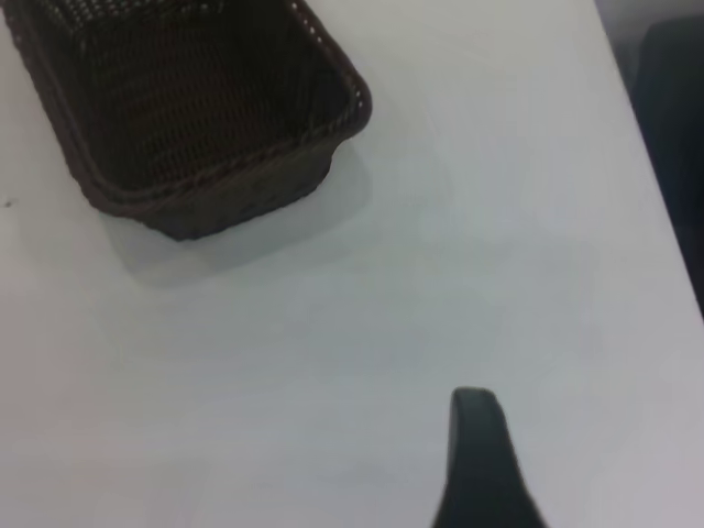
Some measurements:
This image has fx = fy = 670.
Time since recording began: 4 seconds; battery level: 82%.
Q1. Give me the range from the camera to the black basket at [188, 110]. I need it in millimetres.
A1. 550 millimeters

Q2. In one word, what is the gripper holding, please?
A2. Nothing

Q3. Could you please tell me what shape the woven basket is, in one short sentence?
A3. The basket looks rectangular with rounded corners.

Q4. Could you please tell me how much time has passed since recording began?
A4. 4 seconds

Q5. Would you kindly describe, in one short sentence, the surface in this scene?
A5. It is a plain, whitish flat surface that looks like a tabletop.

